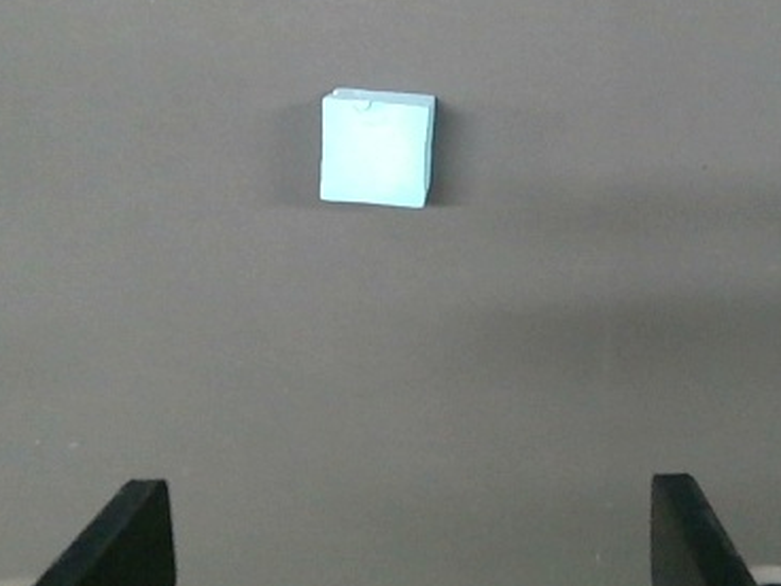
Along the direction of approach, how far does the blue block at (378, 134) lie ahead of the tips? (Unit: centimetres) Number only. 31.4
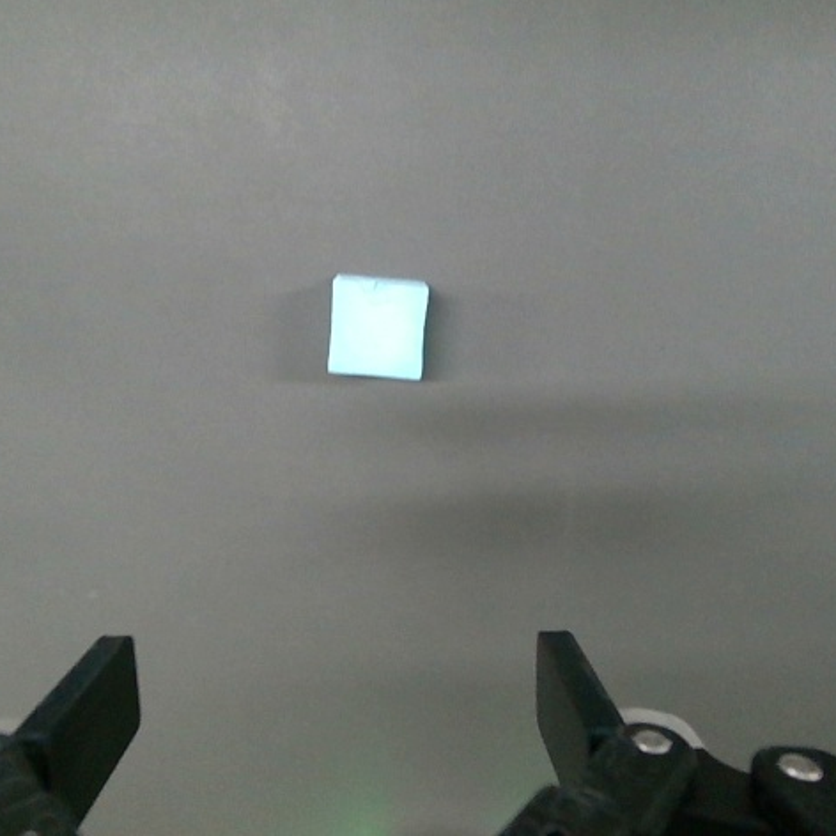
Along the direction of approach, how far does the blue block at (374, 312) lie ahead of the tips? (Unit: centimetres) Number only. 28.0
